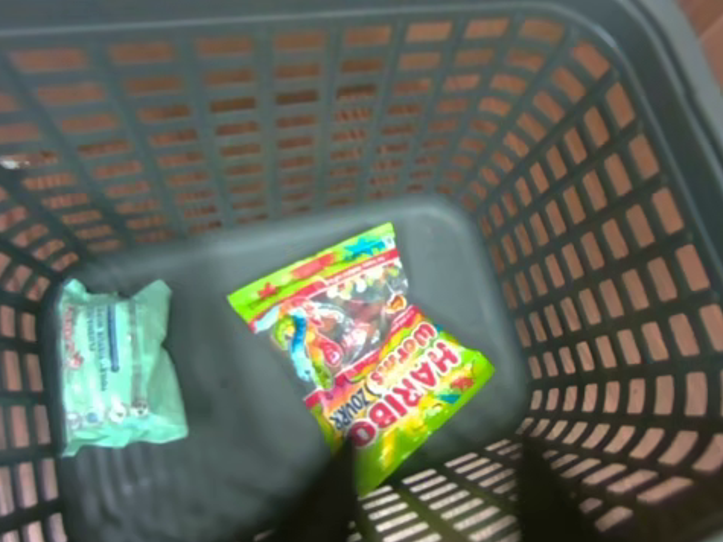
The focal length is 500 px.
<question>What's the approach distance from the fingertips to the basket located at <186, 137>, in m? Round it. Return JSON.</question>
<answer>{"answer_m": 0.23}</answer>
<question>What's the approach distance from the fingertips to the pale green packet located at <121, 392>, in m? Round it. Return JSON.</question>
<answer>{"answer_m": 0.19}</answer>
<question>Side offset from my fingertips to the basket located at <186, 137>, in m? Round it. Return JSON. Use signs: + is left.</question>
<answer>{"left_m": 0.14}</answer>
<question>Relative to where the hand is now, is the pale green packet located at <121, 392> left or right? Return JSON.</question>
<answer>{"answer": "left"}</answer>
